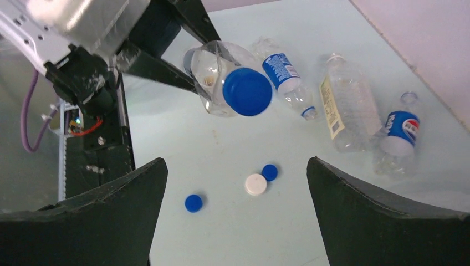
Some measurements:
[request] Could you check whether the gripper is right or left of the small blue bottle cap seen at (193, 202) in this image?
[reply] right
[request] is the white cap seen at (255, 183) close enough for the fingertips if they can only reach 500 millimeters? Write 1 for yes and 0 for no.
[reply] 1
[request] Will the fingertips go beyond the small blue bottle cap seen at (193, 202) if the gripper is pushed forward 69 millimeters? Write 1 for yes and 0 for no.
[reply] 0
